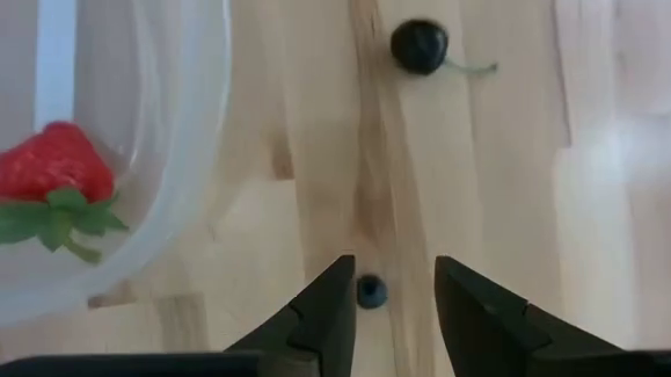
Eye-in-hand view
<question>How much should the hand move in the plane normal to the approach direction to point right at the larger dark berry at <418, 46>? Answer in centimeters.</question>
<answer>right 1.1 centimeters; up 6.4 centimeters</answer>
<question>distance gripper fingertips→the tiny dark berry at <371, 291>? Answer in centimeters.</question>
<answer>~7.1 centimeters</answer>
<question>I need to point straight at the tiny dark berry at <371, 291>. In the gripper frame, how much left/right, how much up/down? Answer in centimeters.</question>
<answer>left 0.9 centimeters; down 4.3 centimeters</answer>
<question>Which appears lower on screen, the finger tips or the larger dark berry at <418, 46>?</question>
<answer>the finger tips</answer>
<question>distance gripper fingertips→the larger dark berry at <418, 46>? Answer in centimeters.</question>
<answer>~10.3 centimeters</answer>
